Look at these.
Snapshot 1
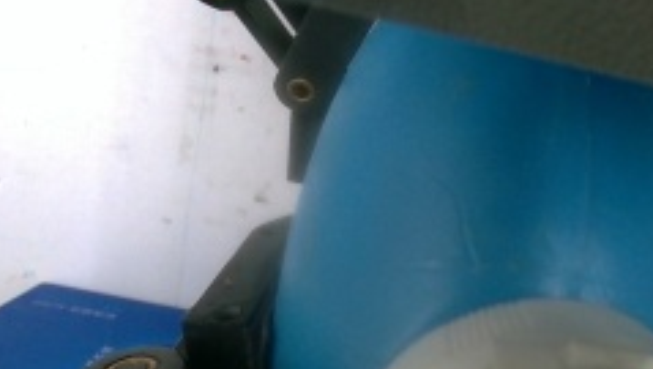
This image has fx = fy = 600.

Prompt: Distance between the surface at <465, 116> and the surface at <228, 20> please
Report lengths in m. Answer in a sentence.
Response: A string stretched from the surface at <465, 116> to the surface at <228, 20> would measure 0.288 m.

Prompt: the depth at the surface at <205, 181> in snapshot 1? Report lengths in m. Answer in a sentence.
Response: The camera's distance to the surface at <205, 181> in snapshot 1 comes out to 0.359 m.

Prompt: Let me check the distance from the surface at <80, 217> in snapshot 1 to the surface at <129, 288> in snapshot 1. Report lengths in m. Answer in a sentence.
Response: Going straight from the surface at <80, 217> in snapshot 1 to the surface at <129, 288> in snapshot 1 covers 0.051 m.

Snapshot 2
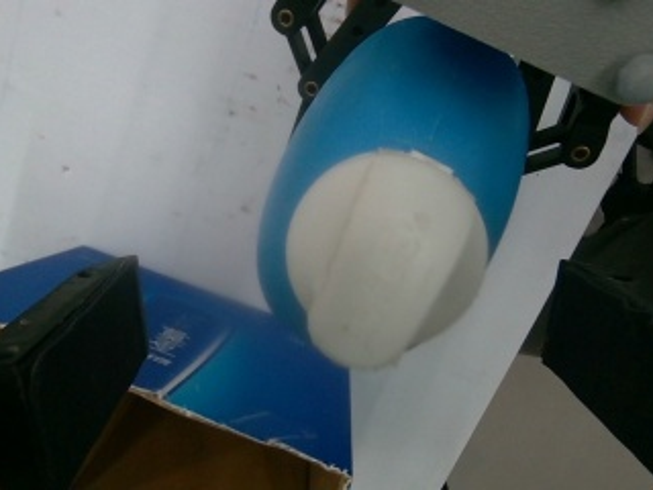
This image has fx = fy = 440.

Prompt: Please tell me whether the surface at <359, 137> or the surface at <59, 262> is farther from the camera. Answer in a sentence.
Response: For the surface at <359, 137> versus the surface at <59, 262>, the deeper object is the surface at <59, 262>.

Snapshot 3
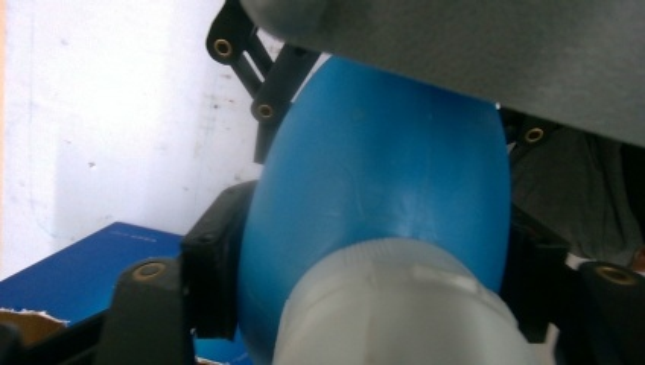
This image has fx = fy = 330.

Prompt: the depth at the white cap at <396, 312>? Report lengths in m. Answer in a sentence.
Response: From the viewpoint of this photo, the white cap at <396, 312> is 0.049 m away.

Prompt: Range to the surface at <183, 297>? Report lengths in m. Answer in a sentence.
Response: The surface at <183, 297> sits 0.062 m from the camera.

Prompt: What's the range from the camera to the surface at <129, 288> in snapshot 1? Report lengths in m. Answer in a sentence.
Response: The z-distance from the camera to the surface at <129, 288> in snapshot 1 is 0.382 m.

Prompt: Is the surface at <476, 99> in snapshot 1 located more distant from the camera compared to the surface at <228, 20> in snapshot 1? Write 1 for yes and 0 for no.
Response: 0

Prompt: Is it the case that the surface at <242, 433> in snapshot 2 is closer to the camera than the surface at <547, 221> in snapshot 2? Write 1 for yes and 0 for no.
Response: 1

